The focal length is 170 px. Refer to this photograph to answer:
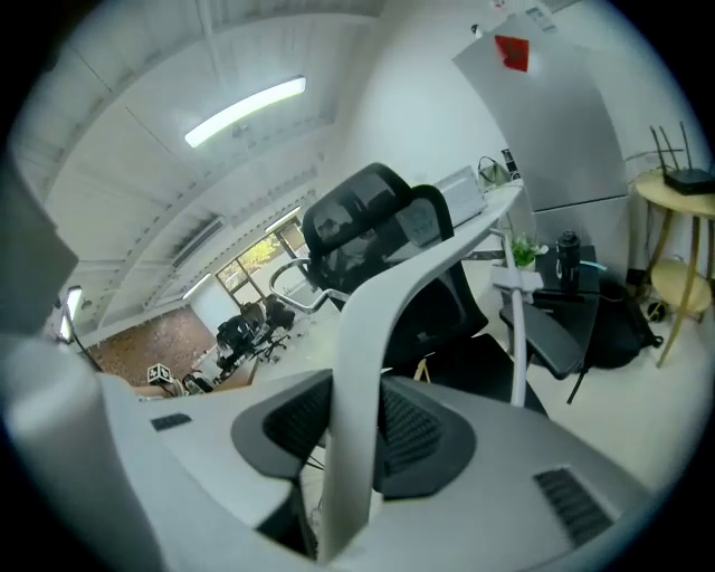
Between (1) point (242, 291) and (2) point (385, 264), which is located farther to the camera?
(1) point (242, 291)

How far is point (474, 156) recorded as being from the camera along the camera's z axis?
3.529 feet

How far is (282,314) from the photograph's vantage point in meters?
3.189

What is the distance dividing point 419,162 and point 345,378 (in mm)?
2161

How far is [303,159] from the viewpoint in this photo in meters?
2.980

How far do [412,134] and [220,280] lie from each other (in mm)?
5401

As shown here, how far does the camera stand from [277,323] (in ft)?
9.729

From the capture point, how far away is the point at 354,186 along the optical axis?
1.525ft

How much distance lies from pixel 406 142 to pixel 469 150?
75.5cm

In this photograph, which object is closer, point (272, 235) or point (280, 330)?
point (280, 330)

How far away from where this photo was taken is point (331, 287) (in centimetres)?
58.8

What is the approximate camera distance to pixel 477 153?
102.8 centimetres

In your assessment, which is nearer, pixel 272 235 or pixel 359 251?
pixel 359 251

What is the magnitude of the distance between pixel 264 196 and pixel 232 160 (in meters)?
1.678

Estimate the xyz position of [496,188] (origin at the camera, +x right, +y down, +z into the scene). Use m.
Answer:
(1.027, -0.683, 0.916)

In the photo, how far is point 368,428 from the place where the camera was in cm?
7.8

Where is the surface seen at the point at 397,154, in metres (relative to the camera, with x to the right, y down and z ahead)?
(0.511, -1.563, 1.745)
